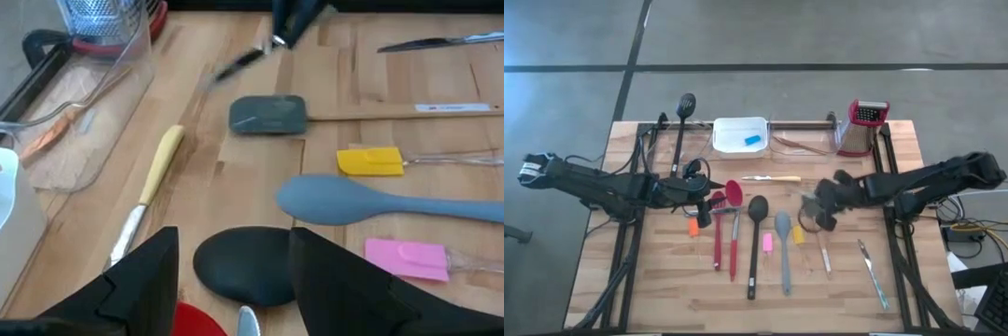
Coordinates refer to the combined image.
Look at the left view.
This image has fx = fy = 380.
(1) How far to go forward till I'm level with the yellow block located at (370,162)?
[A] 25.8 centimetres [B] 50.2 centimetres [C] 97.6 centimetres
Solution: A
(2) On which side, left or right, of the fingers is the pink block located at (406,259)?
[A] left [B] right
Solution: B
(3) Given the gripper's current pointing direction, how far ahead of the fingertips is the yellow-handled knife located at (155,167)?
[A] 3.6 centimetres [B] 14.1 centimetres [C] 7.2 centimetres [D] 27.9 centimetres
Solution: D
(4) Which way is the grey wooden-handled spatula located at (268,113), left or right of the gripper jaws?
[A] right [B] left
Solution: A
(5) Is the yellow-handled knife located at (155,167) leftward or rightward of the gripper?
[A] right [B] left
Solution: B
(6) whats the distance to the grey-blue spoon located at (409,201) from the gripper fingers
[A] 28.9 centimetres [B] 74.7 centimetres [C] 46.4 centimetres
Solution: A
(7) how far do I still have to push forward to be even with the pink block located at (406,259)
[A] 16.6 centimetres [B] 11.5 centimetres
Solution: A
